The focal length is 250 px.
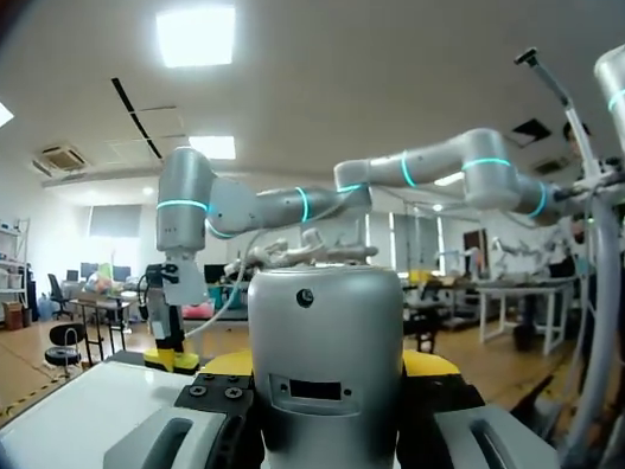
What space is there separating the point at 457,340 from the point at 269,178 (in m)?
3.743

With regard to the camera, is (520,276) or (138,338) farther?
(138,338)

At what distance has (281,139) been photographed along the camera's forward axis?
3.004m

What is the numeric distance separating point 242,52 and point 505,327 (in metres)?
4.511

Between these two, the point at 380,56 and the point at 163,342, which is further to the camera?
the point at 380,56

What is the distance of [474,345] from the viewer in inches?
96.47

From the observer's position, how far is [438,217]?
4853 millimetres

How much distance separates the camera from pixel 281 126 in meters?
2.700

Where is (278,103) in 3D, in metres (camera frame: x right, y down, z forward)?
(-0.369, -1.324, 2.286)

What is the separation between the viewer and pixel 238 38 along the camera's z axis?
1396 mm

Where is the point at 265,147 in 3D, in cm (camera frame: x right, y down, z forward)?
(-64.7, -116.5, 319.2)

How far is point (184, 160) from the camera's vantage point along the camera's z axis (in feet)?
1.322

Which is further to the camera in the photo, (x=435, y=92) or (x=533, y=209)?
(x=435, y=92)

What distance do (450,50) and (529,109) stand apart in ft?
4.300

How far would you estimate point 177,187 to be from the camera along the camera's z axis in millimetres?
392

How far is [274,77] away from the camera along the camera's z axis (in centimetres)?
189.7

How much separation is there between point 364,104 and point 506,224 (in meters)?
3.745
